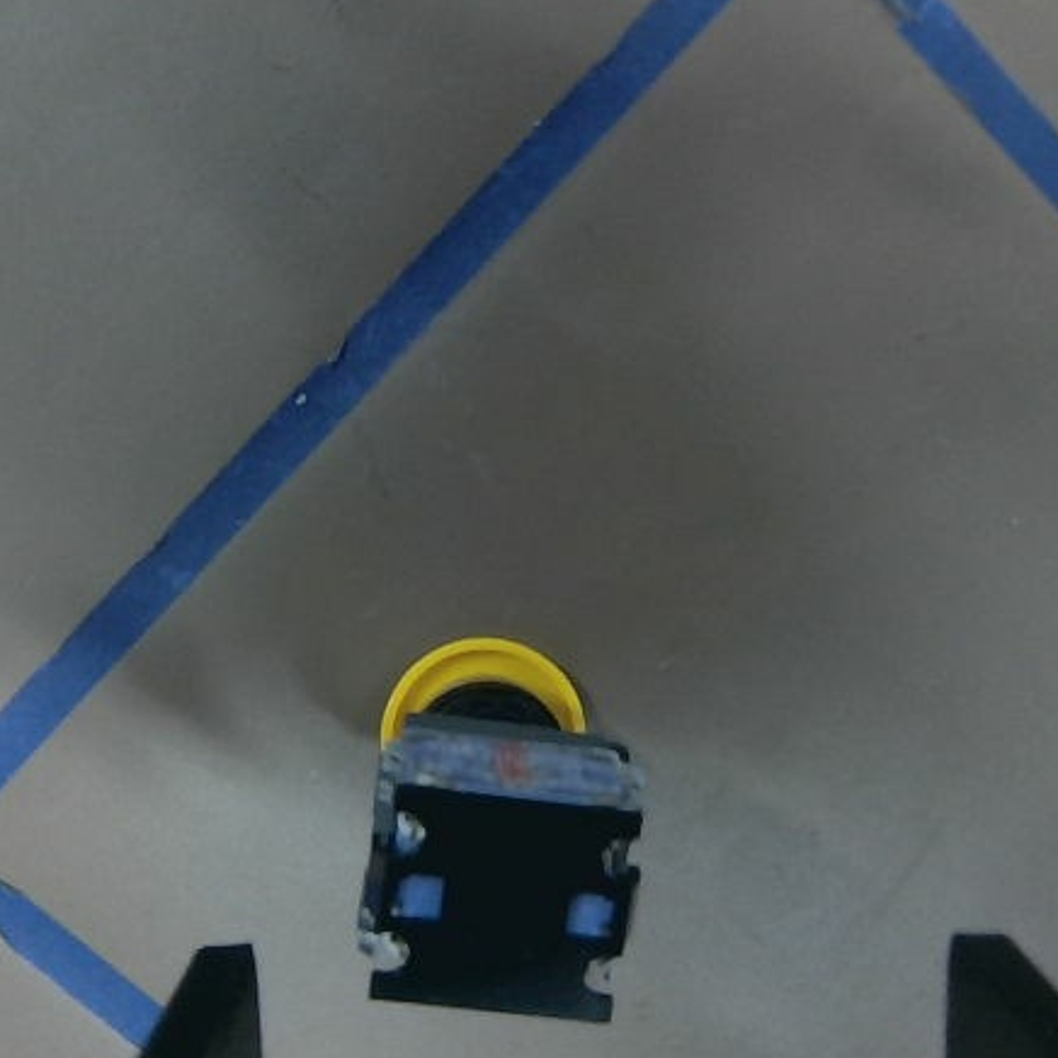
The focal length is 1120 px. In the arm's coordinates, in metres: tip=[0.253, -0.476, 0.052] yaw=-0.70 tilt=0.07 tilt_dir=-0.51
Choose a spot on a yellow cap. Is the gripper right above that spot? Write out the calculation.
Yellow cap: at (476, 658)
Spot straight below the gripper: (593, 963)
Error right in the image ≈ -0.014 m
Error up in the image ≈ 0.034 m
Image right, in the arm's axes = (cos(yaw), sin(yaw)) = (cos(-0.70), sin(-0.70)) = (0.765, -0.644)
Image up, in the arm's axes = (-sin(yaw), cos(yaw)) = (0.644, 0.765)
Move = error right × image right + error up × image up = -0.014 × (0.765, -0.644) + 0.034 × (0.644, 0.765) = (0.011, 0.035) m
New position = tip + move = (0.253, -0.476) + (0.011, 0.035) = (0.264, -0.441) m
Length of the move = √(0.011² + 0.035²) = 0.037 m
Lined up (within 0.02 m)? 0.037 ≥ 0.02, so no
